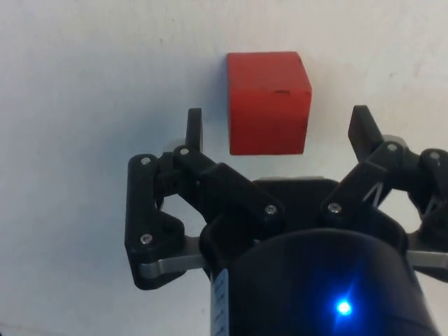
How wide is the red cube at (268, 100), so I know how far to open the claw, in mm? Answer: 49 mm
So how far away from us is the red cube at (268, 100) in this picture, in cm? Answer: It's 25.1 cm away.
